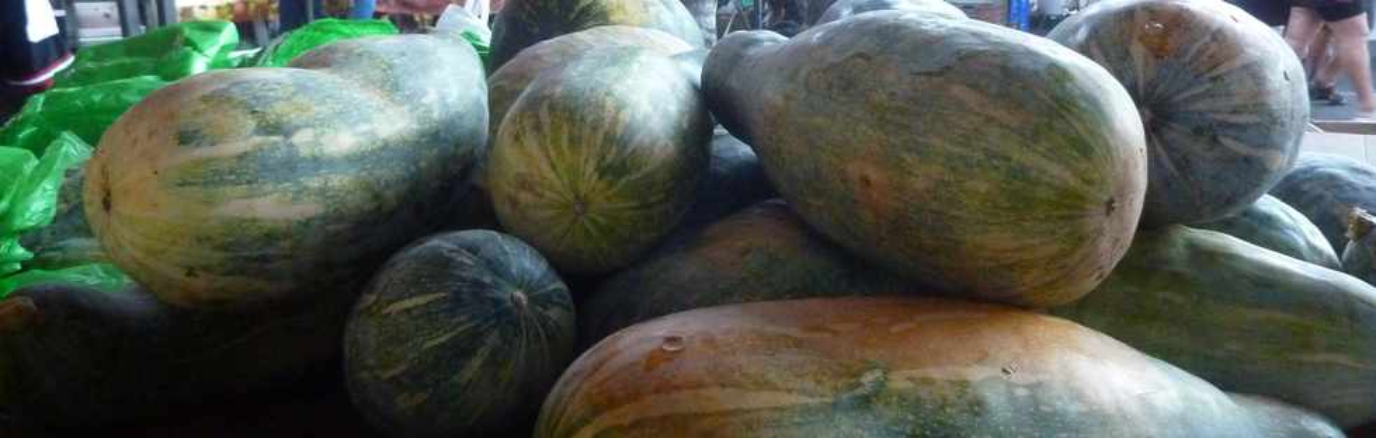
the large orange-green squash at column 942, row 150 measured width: 24 centimetres
